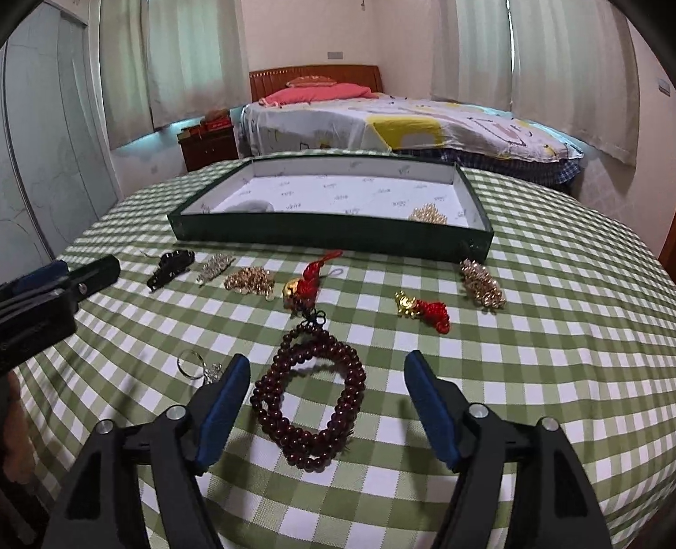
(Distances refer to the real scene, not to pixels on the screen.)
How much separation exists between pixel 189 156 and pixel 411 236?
222.5cm

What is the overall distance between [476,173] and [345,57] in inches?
107.93

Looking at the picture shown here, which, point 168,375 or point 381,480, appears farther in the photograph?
point 168,375

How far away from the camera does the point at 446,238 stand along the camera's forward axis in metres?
0.205

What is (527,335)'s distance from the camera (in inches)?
6.02

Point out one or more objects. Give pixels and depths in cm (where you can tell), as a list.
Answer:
- thin metal ring (189, 362)
- checked tablecloth (533, 340): 14.9 cm
- dark red bead bracelet (310, 397)

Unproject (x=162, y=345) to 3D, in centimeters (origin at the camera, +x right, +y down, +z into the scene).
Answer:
(-12.8, 5.0, 16.2)

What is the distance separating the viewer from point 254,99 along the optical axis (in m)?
2.015

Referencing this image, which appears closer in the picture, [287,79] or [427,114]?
[427,114]

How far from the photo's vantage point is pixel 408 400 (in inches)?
5.06

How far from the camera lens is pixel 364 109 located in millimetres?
765

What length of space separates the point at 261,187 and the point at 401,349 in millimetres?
330

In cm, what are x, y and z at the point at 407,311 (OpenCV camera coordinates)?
(4.6, 2.5, 17.5)

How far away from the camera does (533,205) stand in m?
0.327

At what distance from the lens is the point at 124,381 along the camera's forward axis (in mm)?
135

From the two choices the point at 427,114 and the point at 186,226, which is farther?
the point at 427,114

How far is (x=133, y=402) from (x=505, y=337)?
251 mm

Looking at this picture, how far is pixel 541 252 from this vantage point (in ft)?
0.757
